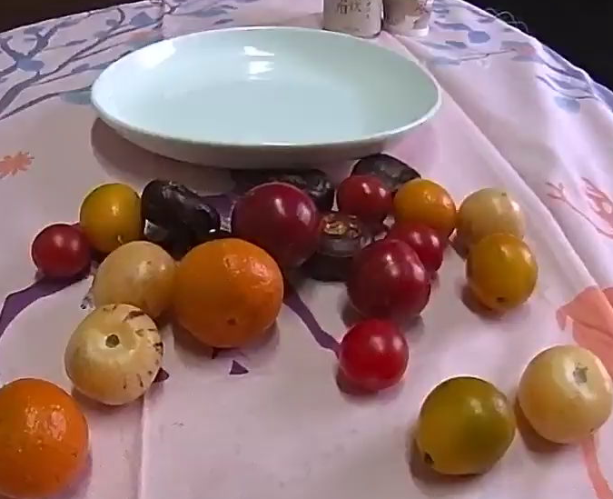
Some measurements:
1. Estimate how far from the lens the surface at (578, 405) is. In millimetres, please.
201 mm
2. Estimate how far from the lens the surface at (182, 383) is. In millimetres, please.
230 mm
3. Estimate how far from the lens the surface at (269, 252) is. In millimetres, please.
253 mm
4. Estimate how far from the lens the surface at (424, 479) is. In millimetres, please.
199 mm
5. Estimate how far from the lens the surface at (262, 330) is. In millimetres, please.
237 mm
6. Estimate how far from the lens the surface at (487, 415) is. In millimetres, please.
190 mm
